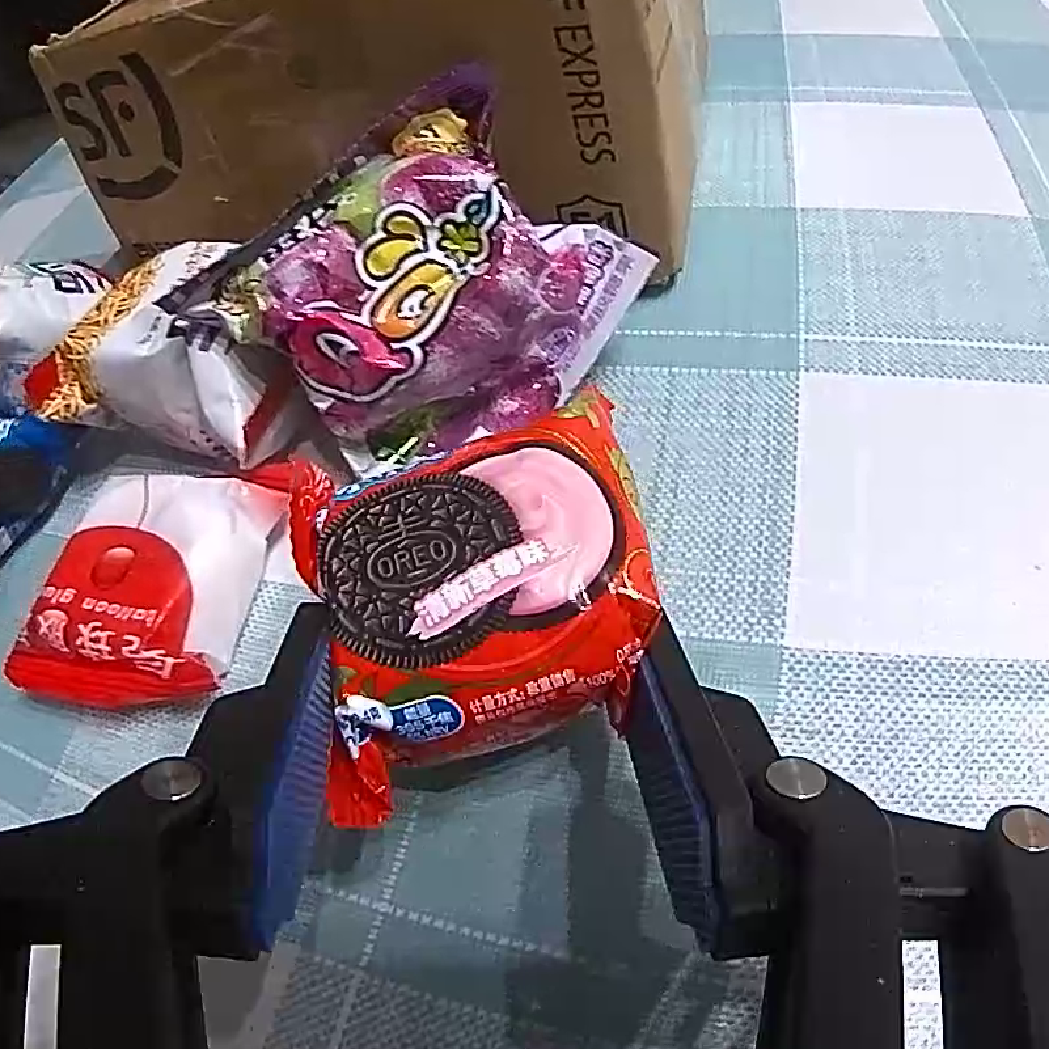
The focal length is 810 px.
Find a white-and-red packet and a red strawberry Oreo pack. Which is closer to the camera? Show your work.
White-and-red packet: pixel (142, 601), depth ≈ 15.6 cm
Red strawberry Oreo pack: pixel (482, 575), depth ≈ 11.0 cm
Compare the depths: 11.0 < 15.6
Closer: red strawberry Oreo pack
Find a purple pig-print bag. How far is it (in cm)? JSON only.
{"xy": [430, 300], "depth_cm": 16.3}
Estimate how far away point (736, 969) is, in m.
0.10
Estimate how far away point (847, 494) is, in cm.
15.6
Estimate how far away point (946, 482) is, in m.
0.15
